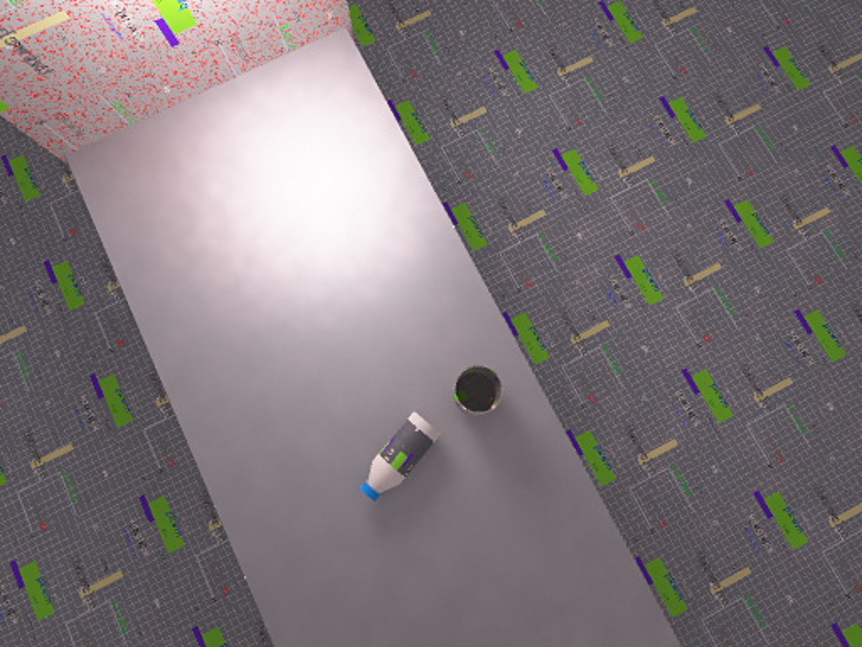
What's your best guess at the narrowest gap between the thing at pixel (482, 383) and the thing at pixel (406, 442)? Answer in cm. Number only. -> 4.8
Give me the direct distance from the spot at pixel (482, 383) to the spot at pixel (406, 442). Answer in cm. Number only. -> 15.7
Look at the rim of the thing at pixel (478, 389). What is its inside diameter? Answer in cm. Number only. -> 6.6
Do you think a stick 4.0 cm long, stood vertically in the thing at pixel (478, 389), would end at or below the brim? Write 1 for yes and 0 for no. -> 1
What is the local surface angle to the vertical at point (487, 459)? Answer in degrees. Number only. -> 90
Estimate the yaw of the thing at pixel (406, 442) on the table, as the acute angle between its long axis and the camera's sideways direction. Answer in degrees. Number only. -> 50
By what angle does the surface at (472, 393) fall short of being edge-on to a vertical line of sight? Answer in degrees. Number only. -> 90
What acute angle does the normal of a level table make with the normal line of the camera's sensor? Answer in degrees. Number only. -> 11
